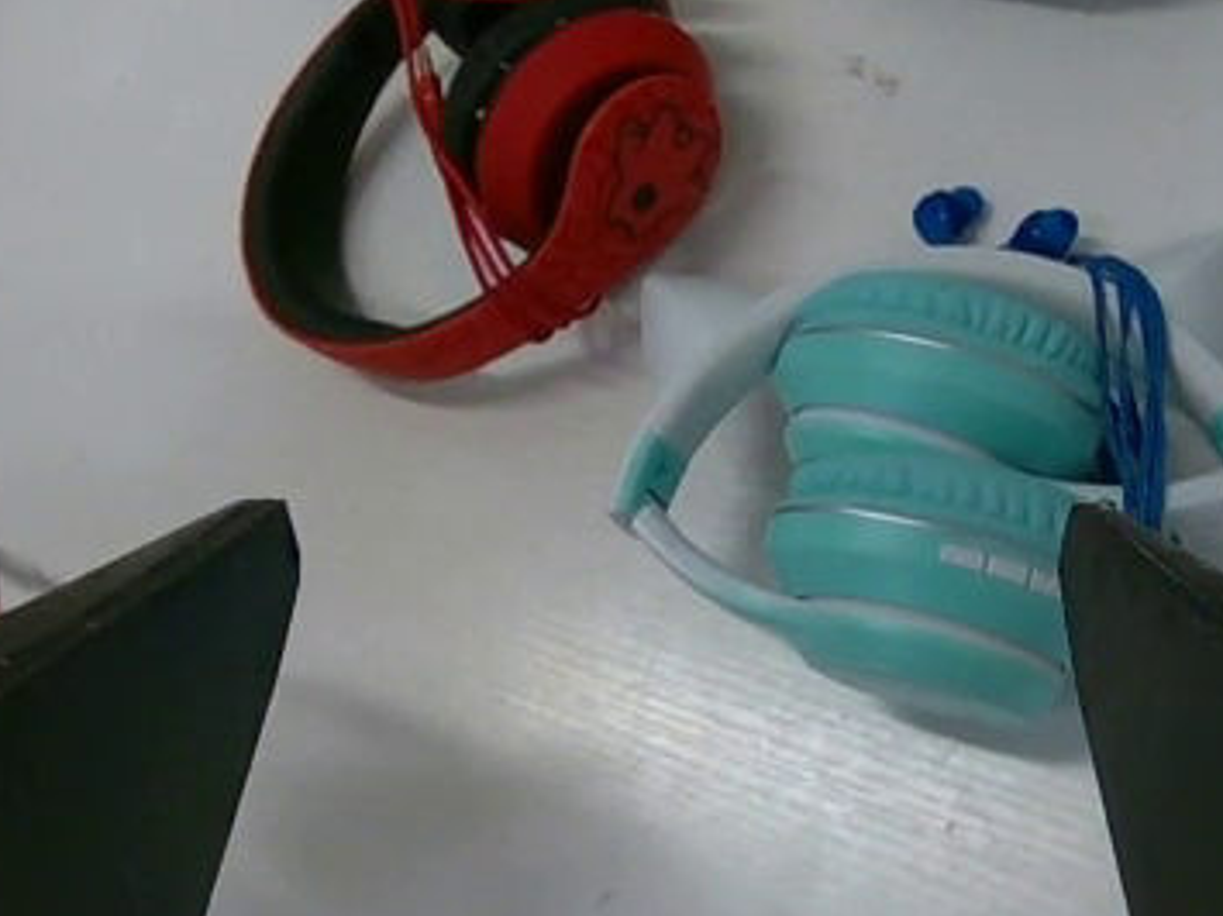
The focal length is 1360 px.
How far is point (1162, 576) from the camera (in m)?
0.119
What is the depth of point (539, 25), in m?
0.409
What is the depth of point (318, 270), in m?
0.498
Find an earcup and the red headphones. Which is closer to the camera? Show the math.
Earcup: at (962, 359), depth ≈ 32.5 cm
Red headphones: at (573, 132), depth ≈ 40.4 cm
Comparison: 32.5 < 40.4
Closer: earcup
